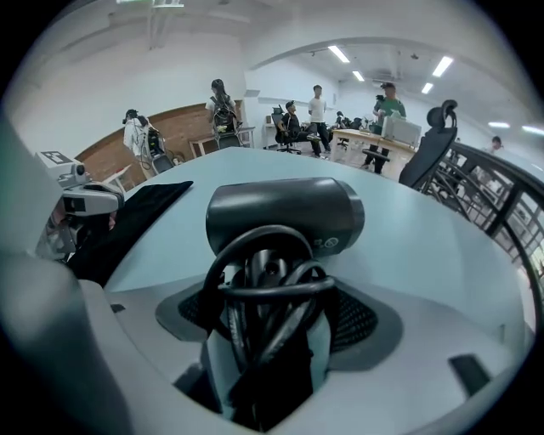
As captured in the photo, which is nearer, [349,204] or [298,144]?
[349,204]

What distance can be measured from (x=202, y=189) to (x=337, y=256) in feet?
0.908

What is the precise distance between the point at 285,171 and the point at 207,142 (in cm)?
301.0

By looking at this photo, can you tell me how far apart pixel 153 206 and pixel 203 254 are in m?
0.196

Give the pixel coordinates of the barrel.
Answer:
(285,212)

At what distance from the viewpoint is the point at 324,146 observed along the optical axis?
3.036m

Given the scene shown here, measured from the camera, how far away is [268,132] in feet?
10.807

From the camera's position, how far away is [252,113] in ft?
8.764

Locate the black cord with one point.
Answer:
[254, 289]

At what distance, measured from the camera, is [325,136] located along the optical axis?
2792 mm

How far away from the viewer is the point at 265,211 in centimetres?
10.3

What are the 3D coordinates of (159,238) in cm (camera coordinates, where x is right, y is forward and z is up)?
(-17.1, 15.6, -3.6)

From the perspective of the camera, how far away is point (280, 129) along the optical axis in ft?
8.158

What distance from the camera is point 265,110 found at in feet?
9.316

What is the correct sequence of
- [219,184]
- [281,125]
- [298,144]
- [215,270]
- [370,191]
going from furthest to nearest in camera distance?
[298,144] > [281,125] > [219,184] > [370,191] > [215,270]

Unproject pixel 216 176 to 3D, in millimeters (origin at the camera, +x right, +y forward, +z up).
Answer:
(-146, 310, 100)

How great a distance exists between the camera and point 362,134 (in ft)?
3.761

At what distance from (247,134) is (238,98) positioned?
2.927 ft

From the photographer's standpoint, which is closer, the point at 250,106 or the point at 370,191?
the point at 370,191
